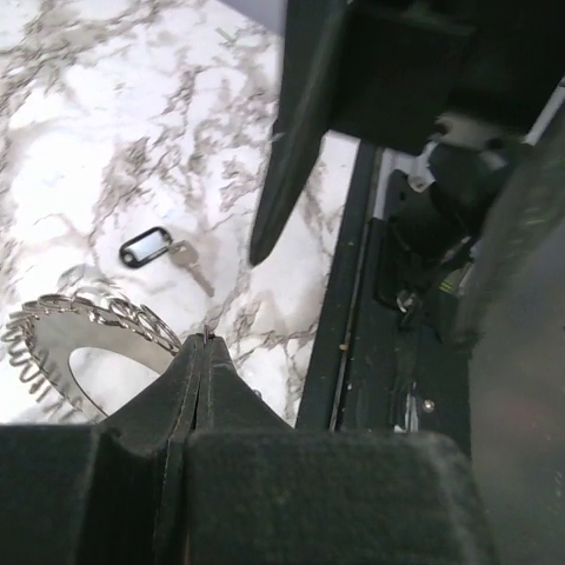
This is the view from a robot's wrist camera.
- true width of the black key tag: 2 cm.
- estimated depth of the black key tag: 37 cm.
